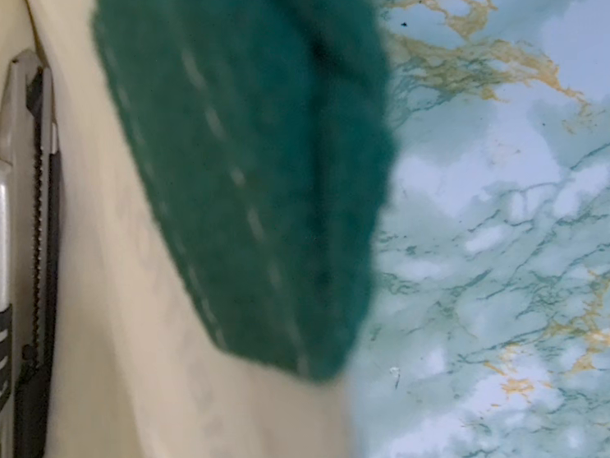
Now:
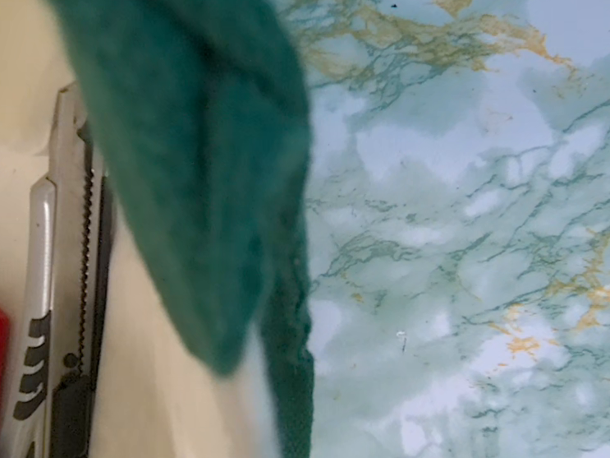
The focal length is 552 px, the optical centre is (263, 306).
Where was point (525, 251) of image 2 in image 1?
[524, 290]
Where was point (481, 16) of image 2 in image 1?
[494, 42]
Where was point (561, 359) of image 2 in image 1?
[555, 402]
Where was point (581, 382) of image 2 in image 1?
[573, 426]
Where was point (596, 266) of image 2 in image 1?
[595, 308]
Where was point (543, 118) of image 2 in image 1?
[550, 153]
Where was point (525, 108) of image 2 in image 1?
[534, 141]
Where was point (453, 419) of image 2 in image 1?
out of view
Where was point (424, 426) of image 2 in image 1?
out of view
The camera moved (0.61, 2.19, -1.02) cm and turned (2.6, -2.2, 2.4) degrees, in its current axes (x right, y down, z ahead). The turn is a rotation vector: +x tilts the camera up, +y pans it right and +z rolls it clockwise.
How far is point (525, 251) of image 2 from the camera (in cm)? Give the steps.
Match in image 1: (524, 290)
Lens distortion: small
Corrected for the turn = (524, 290) rotated by (-2.6, 2.2, -2.4) degrees = (550, 303)
Parallax in y = 303 - 251 = 52 px
Pixels from centre = 303 - 306 = -3 px
Depth = (focal length * move down - pixels from centre * move ahead) / parallax = (552 * 2.19 - (-3) * (-1.02)) / 52 = (1208.88 - 3.06) / 52 = 1205.82 / 52 = 23.2 cm
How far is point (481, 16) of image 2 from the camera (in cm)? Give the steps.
Match in image 1: (494, 42)
Lens distortion: small, but non-square pixels can throw off triangulation
Estimated depth ~ 24.6 cm
